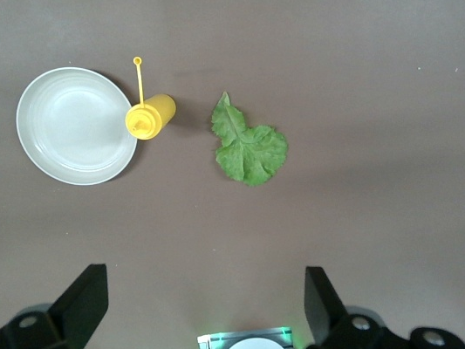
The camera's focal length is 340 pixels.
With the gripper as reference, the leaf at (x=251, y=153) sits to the right.
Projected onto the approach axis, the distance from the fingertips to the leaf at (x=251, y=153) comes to 42.6 centimetres.
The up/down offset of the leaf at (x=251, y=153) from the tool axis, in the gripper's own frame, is 0.6 centimetres up.
